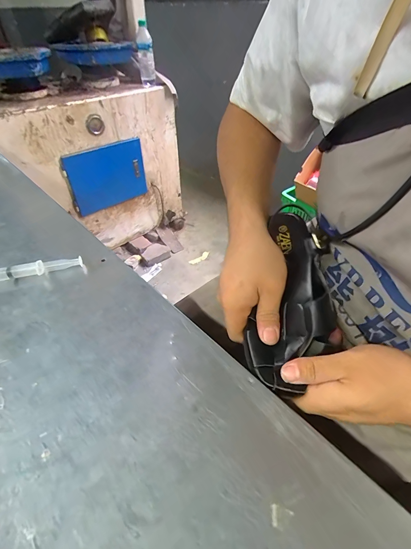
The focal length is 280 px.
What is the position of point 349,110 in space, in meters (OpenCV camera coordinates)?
(0.118, -0.134, 0.224)

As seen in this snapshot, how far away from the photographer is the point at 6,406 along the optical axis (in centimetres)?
25.2

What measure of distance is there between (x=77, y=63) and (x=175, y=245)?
1.015 metres

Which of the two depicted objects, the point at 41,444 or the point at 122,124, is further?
the point at 122,124

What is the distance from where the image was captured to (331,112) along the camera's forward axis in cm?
24.4

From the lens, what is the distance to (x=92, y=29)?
50.11 inches

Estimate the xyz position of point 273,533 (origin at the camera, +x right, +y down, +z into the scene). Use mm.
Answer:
(47, 180, 192)

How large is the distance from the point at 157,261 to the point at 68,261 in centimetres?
115.5

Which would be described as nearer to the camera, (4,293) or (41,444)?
(41,444)

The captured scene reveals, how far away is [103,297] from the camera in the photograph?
0.350 meters

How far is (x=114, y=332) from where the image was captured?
1.031ft

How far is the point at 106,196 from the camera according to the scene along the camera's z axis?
138.2 centimetres

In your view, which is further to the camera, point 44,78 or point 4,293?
point 44,78

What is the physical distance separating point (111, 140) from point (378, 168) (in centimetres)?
133.8

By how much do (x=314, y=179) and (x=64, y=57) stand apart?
4.414 ft

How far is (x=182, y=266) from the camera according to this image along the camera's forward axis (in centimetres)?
152.7

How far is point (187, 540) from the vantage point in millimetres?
190

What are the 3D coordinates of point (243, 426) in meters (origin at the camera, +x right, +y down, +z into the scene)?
(0.033, 0.131, 0.238)

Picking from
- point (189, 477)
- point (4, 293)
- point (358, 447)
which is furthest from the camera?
point (4, 293)

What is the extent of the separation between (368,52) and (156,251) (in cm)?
143.8

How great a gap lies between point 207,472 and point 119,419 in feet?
0.286

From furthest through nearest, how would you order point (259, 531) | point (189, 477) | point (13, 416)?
point (13, 416), point (189, 477), point (259, 531)

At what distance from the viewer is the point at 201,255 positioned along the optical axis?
160.7 centimetres
